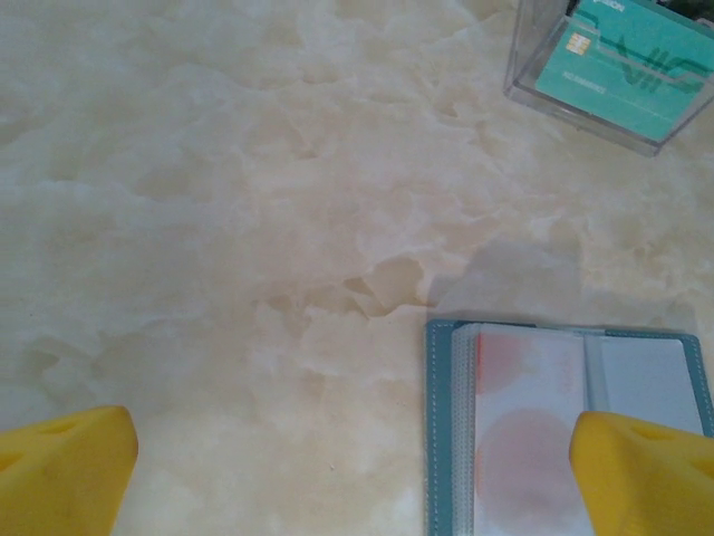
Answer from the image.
If I rotate the picture 270 degrees clockwise, is the gripper below or above the pinkish credit card seen at column 524, row 413? -> below
Nudging the pinkish credit card seen at column 524, row 413 sideways with fingers on its right side in the camera's view: away from the gripper or toward the gripper? -> toward the gripper
